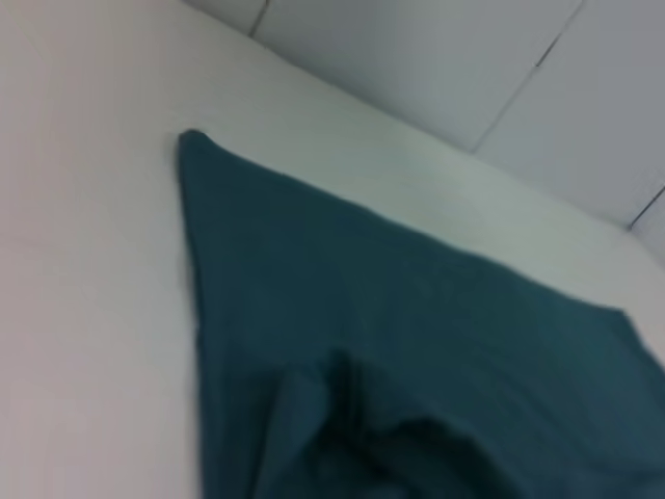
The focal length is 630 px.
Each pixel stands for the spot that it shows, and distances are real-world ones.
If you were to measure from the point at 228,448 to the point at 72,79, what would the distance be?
335mm

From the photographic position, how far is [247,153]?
543mm

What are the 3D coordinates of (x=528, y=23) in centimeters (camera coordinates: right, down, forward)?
(28.1, -32.0, 88.6)

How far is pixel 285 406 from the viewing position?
31.1 centimetres

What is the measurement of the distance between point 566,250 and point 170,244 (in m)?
0.62

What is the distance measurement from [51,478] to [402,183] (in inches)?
20.89

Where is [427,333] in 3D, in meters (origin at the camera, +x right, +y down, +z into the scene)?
(0.074, 0.057, 0.456)

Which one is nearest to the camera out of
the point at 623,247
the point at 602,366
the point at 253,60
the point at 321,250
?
the point at 321,250

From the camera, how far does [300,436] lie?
0.987 ft

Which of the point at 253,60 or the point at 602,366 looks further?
the point at 253,60

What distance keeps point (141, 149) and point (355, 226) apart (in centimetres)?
18.5

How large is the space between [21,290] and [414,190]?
483 millimetres

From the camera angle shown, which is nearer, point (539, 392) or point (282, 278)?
point (282, 278)

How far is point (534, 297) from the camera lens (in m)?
0.63

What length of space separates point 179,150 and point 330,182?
161 mm

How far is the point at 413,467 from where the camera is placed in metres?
0.32

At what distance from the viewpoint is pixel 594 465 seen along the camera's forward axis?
429 millimetres

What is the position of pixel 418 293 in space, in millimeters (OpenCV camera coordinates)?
(73, 31, 498)

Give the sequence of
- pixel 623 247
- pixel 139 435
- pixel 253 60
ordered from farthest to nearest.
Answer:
pixel 623 247
pixel 253 60
pixel 139 435

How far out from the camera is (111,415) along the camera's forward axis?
0.26 meters

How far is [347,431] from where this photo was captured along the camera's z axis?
0.32m

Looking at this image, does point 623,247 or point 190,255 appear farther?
point 623,247

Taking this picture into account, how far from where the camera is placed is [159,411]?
0.899 feet
